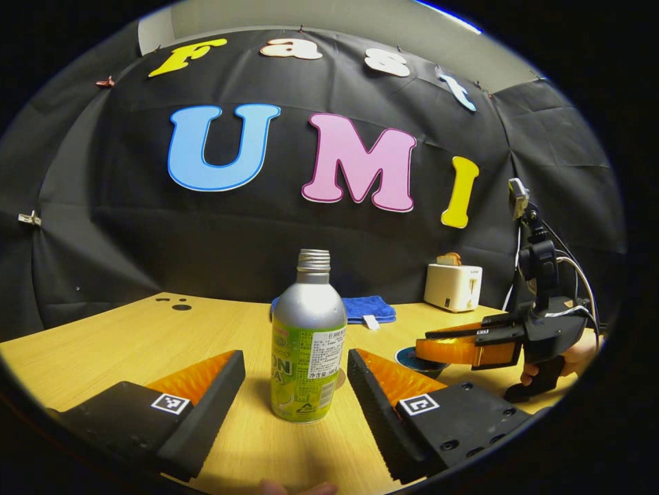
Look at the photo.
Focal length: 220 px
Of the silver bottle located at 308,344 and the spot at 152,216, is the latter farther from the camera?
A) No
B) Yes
B
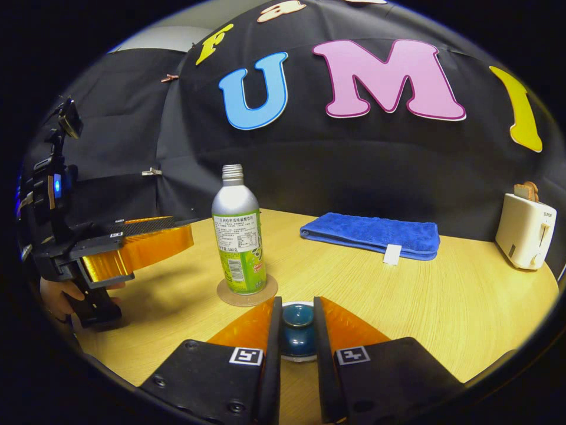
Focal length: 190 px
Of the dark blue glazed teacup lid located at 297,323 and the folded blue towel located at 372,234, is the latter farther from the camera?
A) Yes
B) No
A
